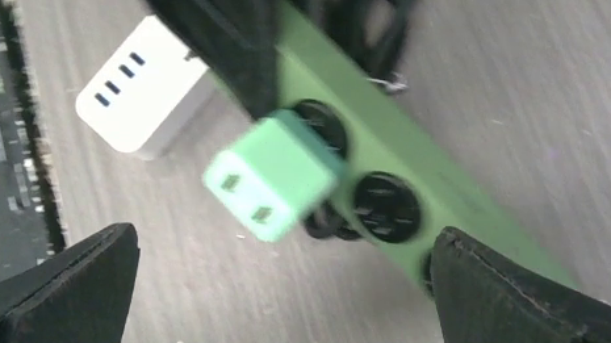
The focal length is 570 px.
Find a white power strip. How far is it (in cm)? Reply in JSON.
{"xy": [149, 90], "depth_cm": 32.4}
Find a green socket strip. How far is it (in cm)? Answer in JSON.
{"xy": [393, 150], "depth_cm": 23.7}
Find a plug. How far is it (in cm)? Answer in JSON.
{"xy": [272, 176], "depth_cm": 21.9}
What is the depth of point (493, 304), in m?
0.104
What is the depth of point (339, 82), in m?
0.247
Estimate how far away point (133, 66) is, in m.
0.327
